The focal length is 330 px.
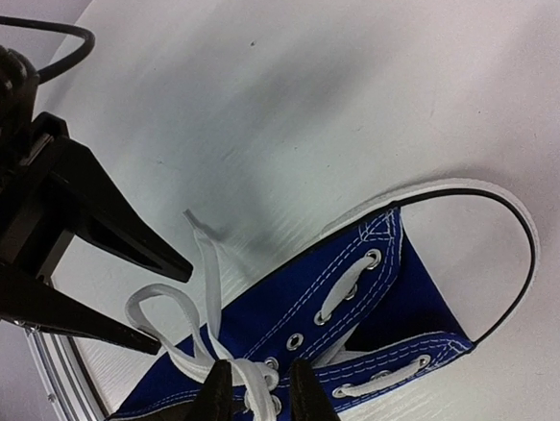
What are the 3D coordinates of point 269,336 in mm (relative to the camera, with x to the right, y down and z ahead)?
(-5, 63, 158)

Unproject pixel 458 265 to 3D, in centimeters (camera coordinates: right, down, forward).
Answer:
(7.3, 2.3, 12.1)

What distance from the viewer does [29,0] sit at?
312 millimetres

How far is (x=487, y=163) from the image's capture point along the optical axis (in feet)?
0.51

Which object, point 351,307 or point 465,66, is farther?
point 465,66

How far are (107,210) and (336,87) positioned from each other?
0.494 ft

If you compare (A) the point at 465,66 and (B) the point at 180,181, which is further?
(B) the point at 180,181

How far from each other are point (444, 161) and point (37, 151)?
20.5 centimetres

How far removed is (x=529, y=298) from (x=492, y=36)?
153 mm

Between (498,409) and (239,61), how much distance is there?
28.7 cm

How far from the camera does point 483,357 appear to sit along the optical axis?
143 mm

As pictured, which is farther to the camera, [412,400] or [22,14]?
[22,14]

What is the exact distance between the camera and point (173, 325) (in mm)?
230

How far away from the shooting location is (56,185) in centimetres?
12.0

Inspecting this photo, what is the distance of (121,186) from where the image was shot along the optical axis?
0.27m

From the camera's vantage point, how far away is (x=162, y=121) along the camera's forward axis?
25.8cm

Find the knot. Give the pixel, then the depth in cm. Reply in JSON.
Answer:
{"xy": [264, 395], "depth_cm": 12.1}

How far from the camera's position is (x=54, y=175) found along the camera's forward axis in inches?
4.61
